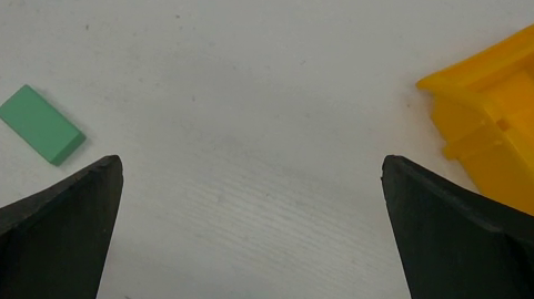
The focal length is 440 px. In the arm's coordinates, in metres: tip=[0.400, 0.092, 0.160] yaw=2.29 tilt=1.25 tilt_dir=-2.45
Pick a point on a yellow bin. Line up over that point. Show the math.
Yellow bin: pixel (523, 119)
Spot straight below the gripper: (241, 217)
Gap right in the picture ≈ 0.227 m
Gap up in the picture ≈ 0.078 m
Picture right, in the arm's axes = (cos(yaw), sin(yaw)) = (cos(2.29), sin(2.29)) = (-0.659, 0.752)
Picture up, in the arm's axes = (-sin(yaw), cos(yaw)) = (-0.752, -0.659)
Move = gap right * picture right + gap up * picture up = 0.227 * (-0.659, 0.752) + 0.078 * (-0.752, -0.659) = (-0.208, 0.119) m
New position = tip + move = (0.400, 0.092) + (-0.208, 0.119) = (0.192, 0.211) m
Distance to move = sqrt((-0.208)^2 + 0.119^2) = 0.240 m
Already lined up (within 0.02 m)? 0.240 >= 0.02, so no
